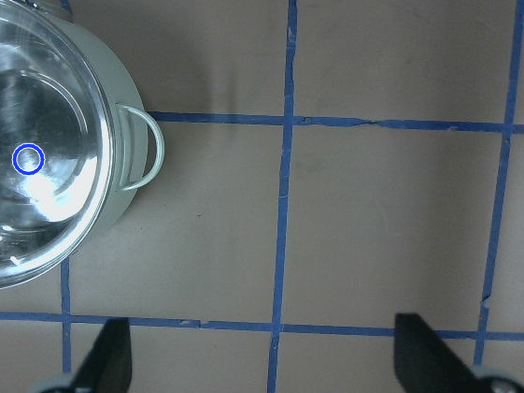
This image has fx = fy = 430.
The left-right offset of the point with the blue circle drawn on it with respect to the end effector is 21.1 centimeters to the left.
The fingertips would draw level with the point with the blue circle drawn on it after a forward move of 27.6 centimeters.
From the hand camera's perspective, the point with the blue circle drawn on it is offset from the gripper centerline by 4.2 centimeters up.
